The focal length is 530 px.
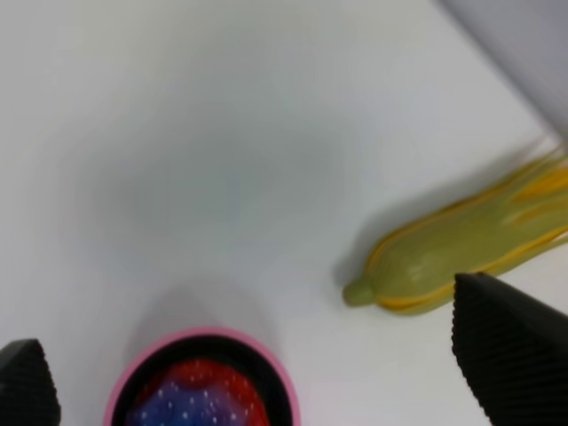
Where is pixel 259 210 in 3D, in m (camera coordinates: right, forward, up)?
(-0.014, 0.340, 0.003)

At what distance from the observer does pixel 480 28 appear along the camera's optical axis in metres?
0.409

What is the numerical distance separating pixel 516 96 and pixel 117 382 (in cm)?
33.8

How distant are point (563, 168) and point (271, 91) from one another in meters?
0.204

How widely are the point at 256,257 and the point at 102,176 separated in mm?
108

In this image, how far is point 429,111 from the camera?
0.387 metres

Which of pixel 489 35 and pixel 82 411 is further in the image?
pixel 489 35

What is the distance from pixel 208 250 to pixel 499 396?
0.795 feet

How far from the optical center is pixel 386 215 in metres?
0.353

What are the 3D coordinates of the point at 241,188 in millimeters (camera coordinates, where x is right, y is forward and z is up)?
(-26, 344, 18)

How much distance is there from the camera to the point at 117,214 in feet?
1.069

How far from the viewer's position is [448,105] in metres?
0.391

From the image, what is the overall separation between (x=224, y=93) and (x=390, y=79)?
0.402 feet

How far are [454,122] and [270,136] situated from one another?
13.6cm

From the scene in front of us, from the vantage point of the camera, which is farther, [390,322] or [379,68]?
[379,68]

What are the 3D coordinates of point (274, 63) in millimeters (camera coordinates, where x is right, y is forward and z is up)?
(-5, 381, 108)

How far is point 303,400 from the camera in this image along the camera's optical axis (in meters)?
0.308

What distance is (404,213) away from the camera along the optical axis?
356 mm

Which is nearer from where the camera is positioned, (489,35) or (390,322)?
(390,322)

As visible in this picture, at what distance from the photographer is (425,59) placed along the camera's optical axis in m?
0.403

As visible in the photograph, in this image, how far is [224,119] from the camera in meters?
0.359
